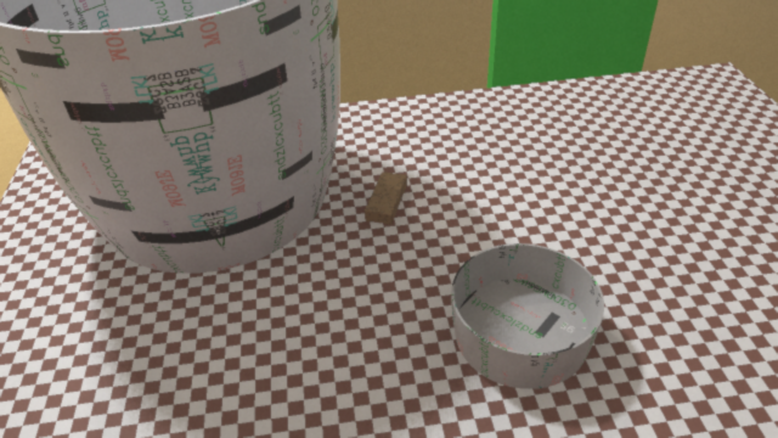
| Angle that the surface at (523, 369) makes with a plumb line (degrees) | 5 degrees |
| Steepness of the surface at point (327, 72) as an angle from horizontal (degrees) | 87 degrees |
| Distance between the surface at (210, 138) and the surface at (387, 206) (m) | 0.19 meters |
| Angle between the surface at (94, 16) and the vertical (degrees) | 3 degrees |
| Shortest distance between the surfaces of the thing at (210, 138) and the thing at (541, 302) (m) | 0.14 meters |
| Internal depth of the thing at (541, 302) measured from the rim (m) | 0.03 meters |
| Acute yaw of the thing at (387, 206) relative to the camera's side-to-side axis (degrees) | 75 degrees |
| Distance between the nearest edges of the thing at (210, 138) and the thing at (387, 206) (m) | 0.04 meters |
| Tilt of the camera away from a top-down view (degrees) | 49 degrees |
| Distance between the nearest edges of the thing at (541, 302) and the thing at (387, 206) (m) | 0.10 meters |
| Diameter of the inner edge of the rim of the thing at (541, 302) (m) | 0.10 meters |
